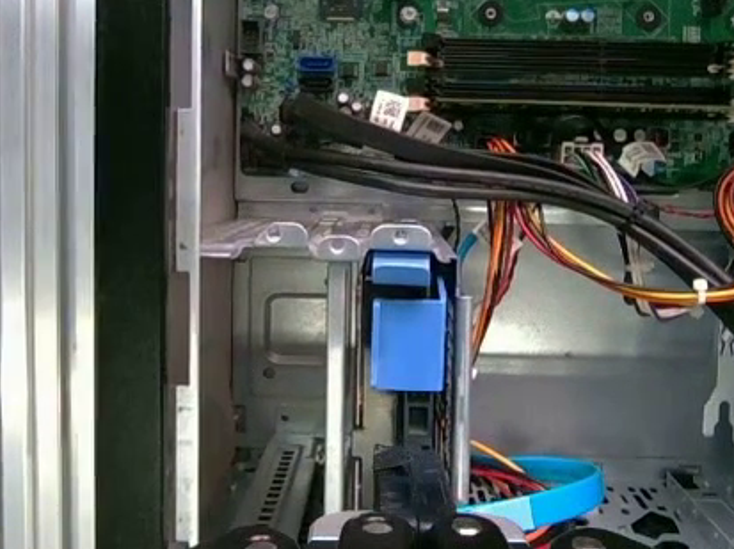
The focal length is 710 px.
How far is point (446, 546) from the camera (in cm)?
10.6
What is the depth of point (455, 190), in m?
0.269
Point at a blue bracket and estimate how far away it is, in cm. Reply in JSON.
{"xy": [407, 326], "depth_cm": 20.2}
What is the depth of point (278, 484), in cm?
30.5
